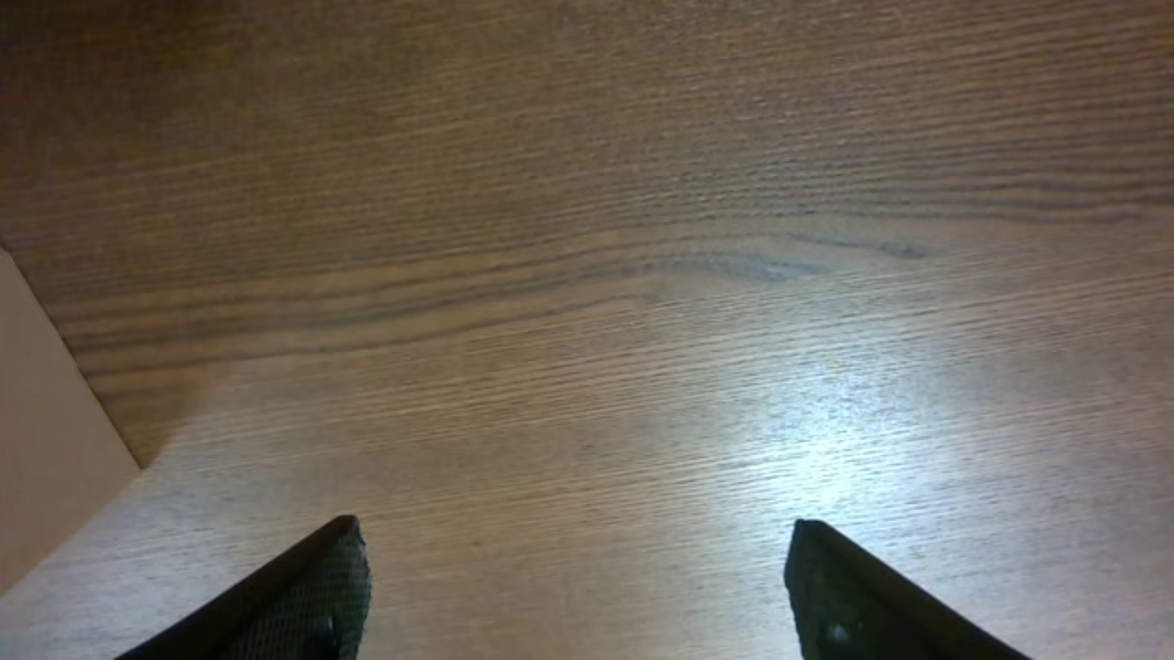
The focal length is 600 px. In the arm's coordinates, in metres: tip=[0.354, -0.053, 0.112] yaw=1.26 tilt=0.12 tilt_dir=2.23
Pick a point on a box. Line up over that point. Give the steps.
Box: pixel (66, 464)
Going straight down, the gripper lands at: (559, 315)
Error right in the image: about -0.167 m
Error up in the image: about -0.046 m
Image right, in the arm's axes = (cos(yaw), sin(yaw)) = (cos(1.26), sin(1.26)) = (0.306, 0.952)
Image up, in the arm's axes = (-sin(yaw), cos(yaw)) = (-0.952, 0.306)
Move = error right * image right + error up * image up = -0.167 * (0.306, 0.952) + (-0.046) * (-0.952, 0.306) = (-0.007, -0.173) m
New position = tip + move = (0.354, -0.053) + (-0.007, -0.173) = (0.347, -0.226) m
Distance to move = sqrt((-0.007)^2 + (-0.173)^2) = 0.173 m
Lined up before moving (within 0.02 m)? 0.173 >= 0.02, so no
